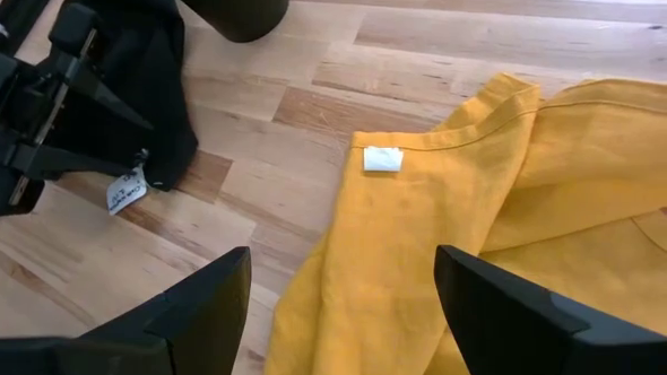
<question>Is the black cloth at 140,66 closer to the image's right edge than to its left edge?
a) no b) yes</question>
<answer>a) no</answer>
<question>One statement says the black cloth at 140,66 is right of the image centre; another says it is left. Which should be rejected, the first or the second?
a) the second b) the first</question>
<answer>b) the first</answer>
